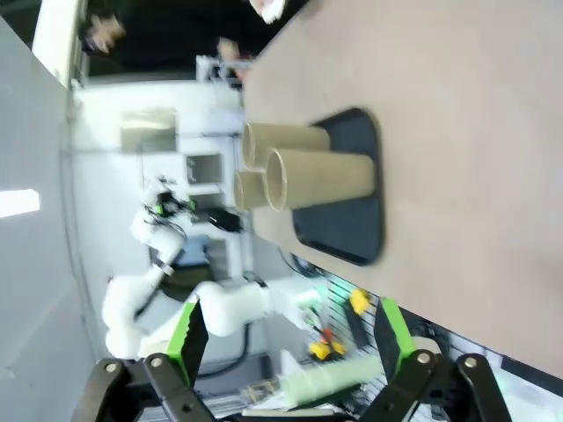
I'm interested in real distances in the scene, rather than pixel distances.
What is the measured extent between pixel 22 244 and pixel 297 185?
311.2 centimetres

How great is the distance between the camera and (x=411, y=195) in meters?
0.414

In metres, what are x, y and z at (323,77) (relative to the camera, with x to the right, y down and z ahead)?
(0.077, -0.285, 0.585)

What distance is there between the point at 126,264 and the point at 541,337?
442.1 centimetres

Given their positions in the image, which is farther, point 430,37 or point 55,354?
point 55,354

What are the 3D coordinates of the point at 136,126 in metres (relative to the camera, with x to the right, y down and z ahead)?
(-1.970, -1.284, 3.832)

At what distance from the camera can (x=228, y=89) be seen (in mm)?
4245

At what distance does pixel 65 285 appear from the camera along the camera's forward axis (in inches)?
125.18

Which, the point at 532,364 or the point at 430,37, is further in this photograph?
the point at 430,37

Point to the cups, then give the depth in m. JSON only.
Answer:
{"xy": [320, 176], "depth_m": 0.430}

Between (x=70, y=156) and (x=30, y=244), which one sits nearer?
(x=30, y=244)

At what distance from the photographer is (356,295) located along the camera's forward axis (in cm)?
79.7

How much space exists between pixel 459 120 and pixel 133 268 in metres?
4.347

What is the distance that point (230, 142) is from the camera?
4.307m

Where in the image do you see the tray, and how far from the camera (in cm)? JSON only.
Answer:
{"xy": [353, 238], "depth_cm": 56.2}

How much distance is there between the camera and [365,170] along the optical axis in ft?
1.526

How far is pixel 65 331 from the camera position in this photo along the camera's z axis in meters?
2.934

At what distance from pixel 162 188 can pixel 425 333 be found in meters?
0.830

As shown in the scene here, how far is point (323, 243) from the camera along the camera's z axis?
2.209ft
